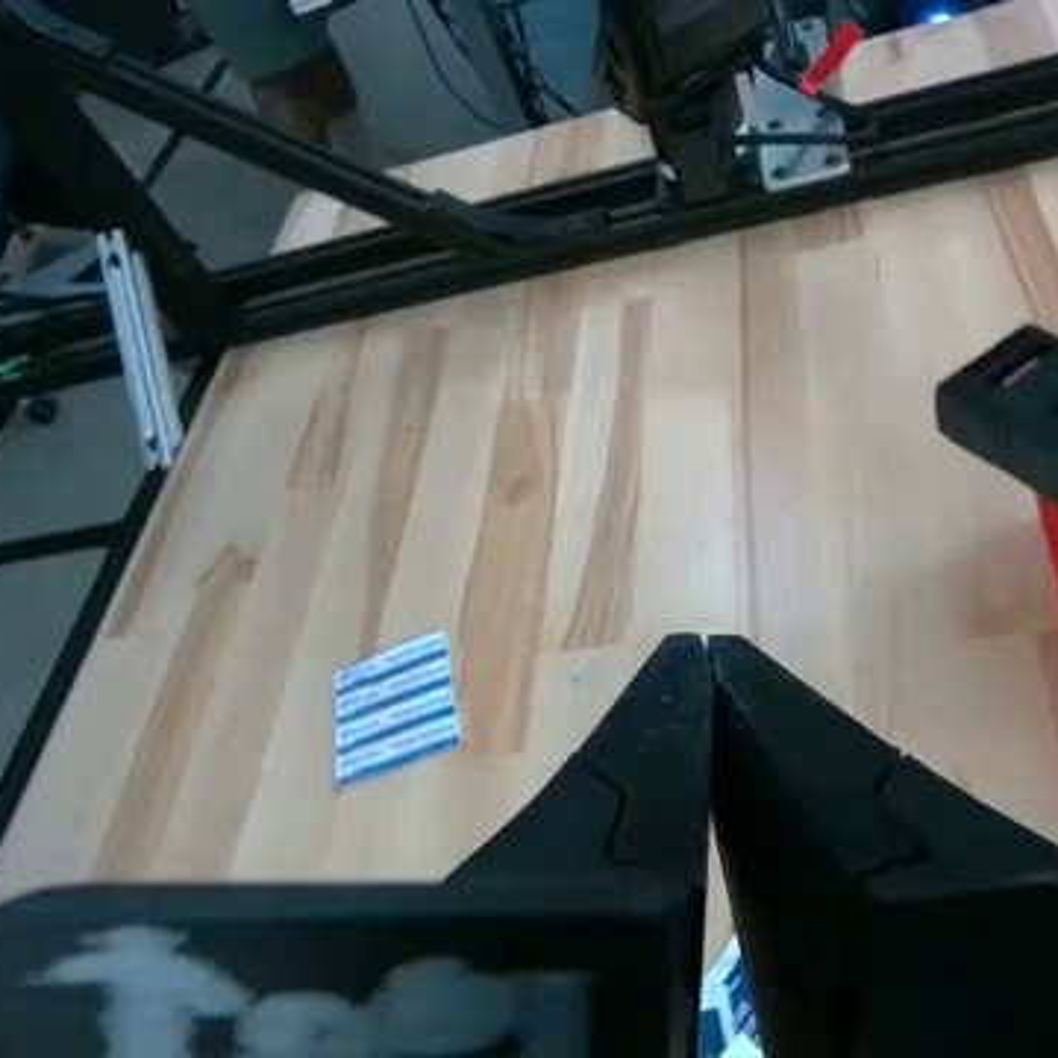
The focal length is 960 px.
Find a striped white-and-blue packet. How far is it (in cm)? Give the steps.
Pixel: (398, 718)
Edges: (337, 726), (454, 687)
Size in pixels = √((454 - 337)² + (726 - 687)²) = 123 px
True size ≈ 5.9 cm
Depth = focal length × true size / size in pixels = 960 × 5.9 / 123 = 46.0 cm
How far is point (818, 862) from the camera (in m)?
0.066
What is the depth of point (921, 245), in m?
0.528
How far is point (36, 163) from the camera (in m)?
0.573
